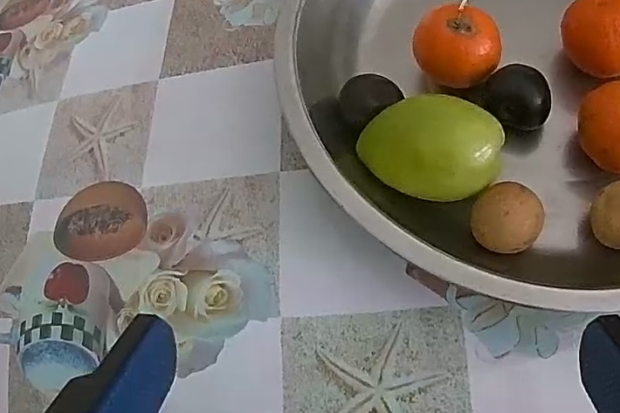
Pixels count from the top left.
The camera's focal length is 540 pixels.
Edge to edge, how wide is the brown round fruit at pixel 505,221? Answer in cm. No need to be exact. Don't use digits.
three centimetres
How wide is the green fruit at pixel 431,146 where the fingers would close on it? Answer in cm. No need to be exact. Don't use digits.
five centimetres
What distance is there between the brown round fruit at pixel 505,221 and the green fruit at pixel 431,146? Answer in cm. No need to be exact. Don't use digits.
four centimetres
